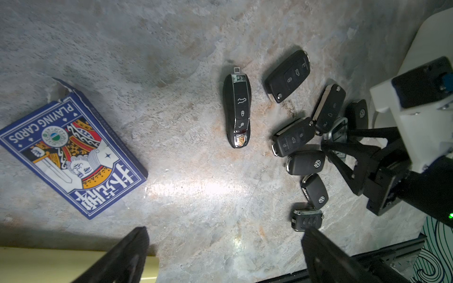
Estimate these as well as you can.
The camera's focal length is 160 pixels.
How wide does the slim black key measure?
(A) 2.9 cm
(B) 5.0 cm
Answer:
(A)
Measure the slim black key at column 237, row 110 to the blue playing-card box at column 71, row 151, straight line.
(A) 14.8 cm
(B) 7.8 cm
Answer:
(A)
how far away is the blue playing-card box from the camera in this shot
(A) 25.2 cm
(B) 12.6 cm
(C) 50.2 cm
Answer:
(B)
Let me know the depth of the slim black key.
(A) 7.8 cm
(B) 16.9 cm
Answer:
(B)
